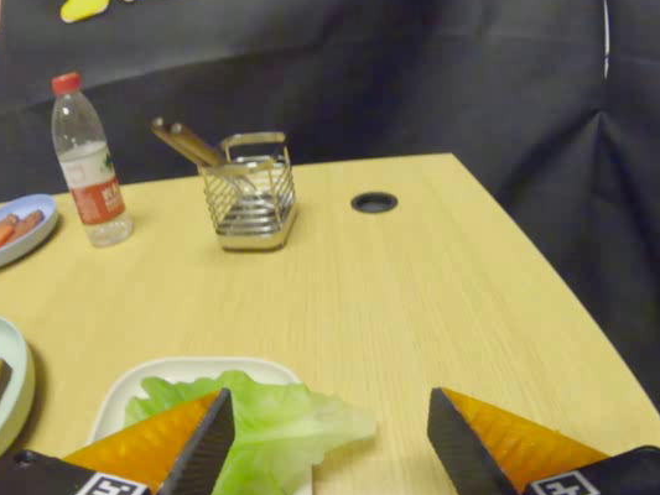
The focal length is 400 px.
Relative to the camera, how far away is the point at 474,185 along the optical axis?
500mm

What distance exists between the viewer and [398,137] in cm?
73.7

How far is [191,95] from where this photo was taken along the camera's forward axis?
25.84 inches

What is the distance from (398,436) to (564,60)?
78.6 centimetres

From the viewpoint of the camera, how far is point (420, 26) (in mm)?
608

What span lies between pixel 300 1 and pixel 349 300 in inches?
23.36

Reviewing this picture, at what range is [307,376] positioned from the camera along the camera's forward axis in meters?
0.271

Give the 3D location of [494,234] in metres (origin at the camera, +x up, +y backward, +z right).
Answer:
(0.014, -0.396, 0.173)

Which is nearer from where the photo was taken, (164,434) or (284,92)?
(164,434)

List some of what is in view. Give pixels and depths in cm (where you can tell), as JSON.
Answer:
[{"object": "wire holder", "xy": [250, 194]}, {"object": "pale green lettuce leaf", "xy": [273, 442], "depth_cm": 18.7}, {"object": "round pale green plate", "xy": [6, 339], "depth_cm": 27.4}, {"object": "water bottle", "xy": [91, 160]}, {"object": "wooden table", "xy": [385, 313], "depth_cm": 32.2}]

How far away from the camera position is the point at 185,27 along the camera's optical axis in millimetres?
585

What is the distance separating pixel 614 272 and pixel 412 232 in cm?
57.3

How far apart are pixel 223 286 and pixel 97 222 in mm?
205

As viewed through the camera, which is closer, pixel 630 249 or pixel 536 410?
pixel 536 410

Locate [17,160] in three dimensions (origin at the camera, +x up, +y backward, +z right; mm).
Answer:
(209, -674, -710)

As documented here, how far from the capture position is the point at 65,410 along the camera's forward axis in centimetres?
23.2

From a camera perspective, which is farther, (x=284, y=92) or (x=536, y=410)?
(x=284, y=92)

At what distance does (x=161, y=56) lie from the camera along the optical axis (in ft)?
2.001
